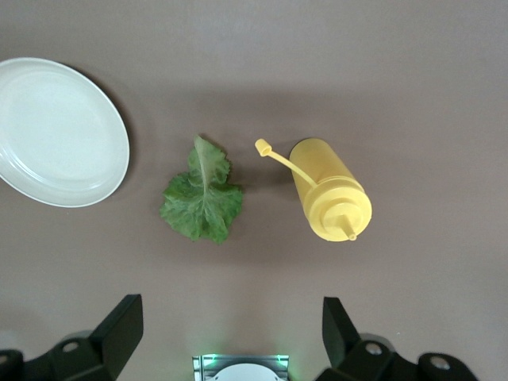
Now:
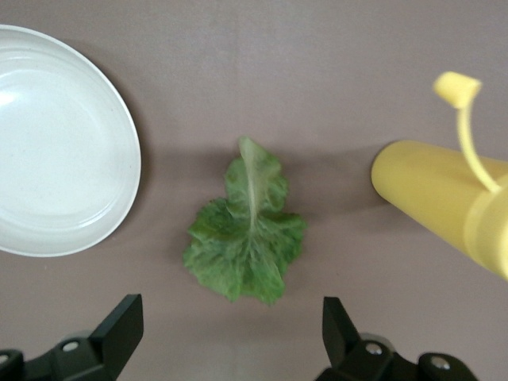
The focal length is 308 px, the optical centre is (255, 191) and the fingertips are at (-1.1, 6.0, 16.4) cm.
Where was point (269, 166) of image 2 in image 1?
[214, 154]
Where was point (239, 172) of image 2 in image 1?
[195, 157]
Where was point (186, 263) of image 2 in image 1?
[162, 215]
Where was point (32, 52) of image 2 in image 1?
[52, 72]
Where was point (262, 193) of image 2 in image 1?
[210, 171]
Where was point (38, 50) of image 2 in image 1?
[56, 71]
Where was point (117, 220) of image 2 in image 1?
[115, 185]
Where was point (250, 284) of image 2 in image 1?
[207, 230]
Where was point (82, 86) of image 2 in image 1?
[87, 95]
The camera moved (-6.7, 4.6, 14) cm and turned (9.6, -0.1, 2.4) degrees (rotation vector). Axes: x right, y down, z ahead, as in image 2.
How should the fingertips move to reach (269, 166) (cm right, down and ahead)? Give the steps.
In image 1: (214, 154)
Lens distortion: small
With the camera's turn undone = (214, 154) rotated by (-9.6, 0.1, -2.4) degrees = (214, 208)
Parallax in x = 214 − 269 = -55 px
Pixels from centre = 214 − 255 = -41 px
Depth = (focal length × move right − pixels from centre × move ahead) / parallax = (308 × (-6.7) − (-41) × 14) / (-55) = (-2063.6 − (-574)) / (-55) = -1489.6 / (-55) = 27.1 cm
Right of the camera = (x − centre x) × depth / focal length = (269 − 255) × 27.1 / 308 = 1.2 cm
Down from the camera = (y − centre y) × depth / focal length = (166 − 191) × 27.1 / 308 = -2.2 cm
From the fingertips = (right, down, depth) − fingertips = (1.2, -2.2, 27.1) − (-1.1, 6.0, 16.4) = (2.3, -8.2, 10.7) cm
Between the fingers? no
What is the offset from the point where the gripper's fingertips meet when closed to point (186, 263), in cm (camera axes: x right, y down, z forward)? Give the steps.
In image 1: (162, 215)
Lens distortion: small
With the camera's turn undone = (162, 215) rotated by (-9.6, 0.1, -2.4) degrees = (162, 272)
Parallax in x = 162 − 186 = -24 px
Pixels from centre = 162 − 255 = -93 px
Depth = (focal length × move right − pixels from centre × move ahead) / parallax = (308 × (-6.7) − (-93) × 14) / (-24) = (-2063.6 − (-1302)) / (-24) = -761.6 / (-24) = 31.7 cm
Right of the camera = (x − centre x) × depth / focal length = (186 − 255) × 31.7 / 308 = -7.1 cm
Down from the camera = (y − centre y) × depth / focal length = (263 − 191) × 31.7 / 308 = 7.4 cm
From the fingertips = (right, down, depth) − fingertips = (-7.1, 7.4, 31.7) − (-1.1, 6.0, 16.4) = (-6.0, 1.4, 15.3) cm
Between the fingers? no
